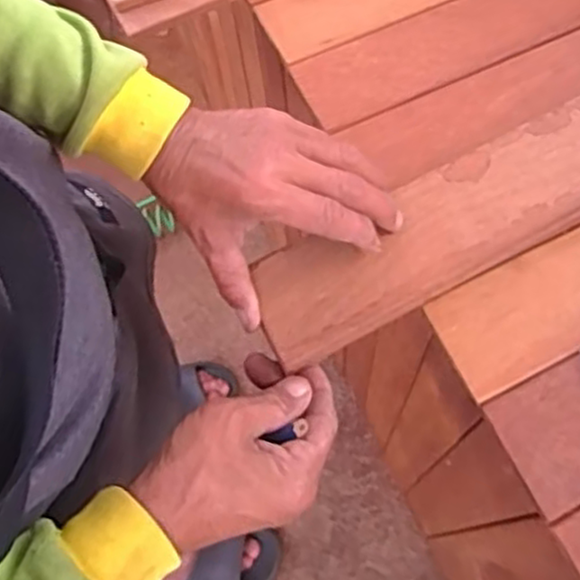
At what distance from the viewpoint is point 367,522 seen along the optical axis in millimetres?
1199

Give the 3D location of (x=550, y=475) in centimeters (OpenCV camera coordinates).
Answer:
(14.2, 9.7, 39.7)

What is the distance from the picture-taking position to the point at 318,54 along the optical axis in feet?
1.643

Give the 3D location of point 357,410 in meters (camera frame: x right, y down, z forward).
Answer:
(0.116, 0.190, 1.220)

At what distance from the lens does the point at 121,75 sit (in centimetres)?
37.2

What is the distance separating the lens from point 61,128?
37.8 cm

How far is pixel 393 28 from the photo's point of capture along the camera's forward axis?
19.79 inches

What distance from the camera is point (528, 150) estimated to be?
17.30 inches

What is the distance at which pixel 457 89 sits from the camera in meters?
0.483

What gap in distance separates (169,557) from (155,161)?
0.194m

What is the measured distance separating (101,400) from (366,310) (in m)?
0.149

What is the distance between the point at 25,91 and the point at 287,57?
20.7 cm

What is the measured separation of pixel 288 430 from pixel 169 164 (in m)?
0.155

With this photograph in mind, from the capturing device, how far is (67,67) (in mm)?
362

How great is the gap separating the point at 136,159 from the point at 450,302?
0.673ft

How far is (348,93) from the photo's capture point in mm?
487

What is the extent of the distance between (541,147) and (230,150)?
207 millimetres

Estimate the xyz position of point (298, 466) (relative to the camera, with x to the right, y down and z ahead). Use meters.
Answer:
(0.005, 0.084, 0.369)
